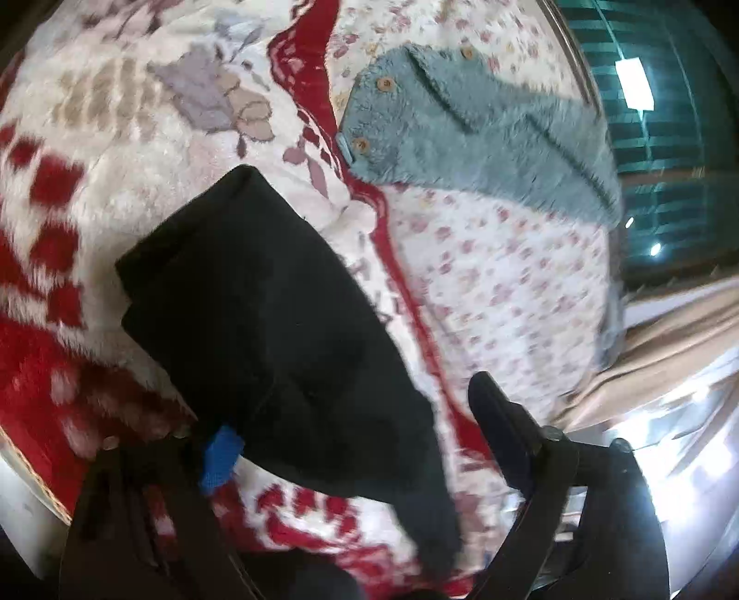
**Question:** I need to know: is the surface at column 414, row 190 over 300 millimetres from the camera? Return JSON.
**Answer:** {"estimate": true}

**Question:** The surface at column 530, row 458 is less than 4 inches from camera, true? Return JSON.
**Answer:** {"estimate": true}

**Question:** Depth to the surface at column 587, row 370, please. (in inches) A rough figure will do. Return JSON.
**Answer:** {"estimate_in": 29}

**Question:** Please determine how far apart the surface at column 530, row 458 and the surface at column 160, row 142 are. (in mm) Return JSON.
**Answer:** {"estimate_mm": 219}

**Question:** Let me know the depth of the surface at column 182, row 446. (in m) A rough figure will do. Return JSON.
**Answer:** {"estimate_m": 0.06}

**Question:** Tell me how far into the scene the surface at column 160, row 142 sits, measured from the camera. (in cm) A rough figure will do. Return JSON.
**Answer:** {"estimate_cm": 11}

